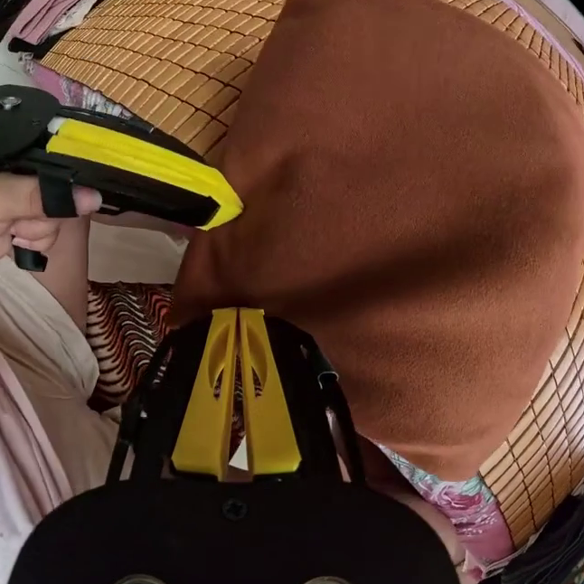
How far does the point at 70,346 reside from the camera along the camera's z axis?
209mm

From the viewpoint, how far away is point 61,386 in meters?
0.181

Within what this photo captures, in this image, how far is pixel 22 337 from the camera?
0.158 meters

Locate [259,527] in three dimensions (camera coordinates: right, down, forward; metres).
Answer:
(-0.004, 0.047, 0.037)

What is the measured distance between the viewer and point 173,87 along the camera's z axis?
0.232 m

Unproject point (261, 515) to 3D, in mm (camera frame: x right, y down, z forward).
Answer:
(-4, 46, 40)

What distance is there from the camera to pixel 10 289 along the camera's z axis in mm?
158

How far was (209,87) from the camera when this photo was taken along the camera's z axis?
227 millimetres

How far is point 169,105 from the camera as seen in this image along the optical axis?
23.4cm

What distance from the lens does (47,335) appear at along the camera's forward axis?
18.6 centimetres

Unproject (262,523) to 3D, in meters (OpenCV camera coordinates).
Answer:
(-0.003, 0.047, 0.038)

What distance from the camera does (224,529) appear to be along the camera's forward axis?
0.036 meters

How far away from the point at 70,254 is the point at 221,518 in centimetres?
34.0
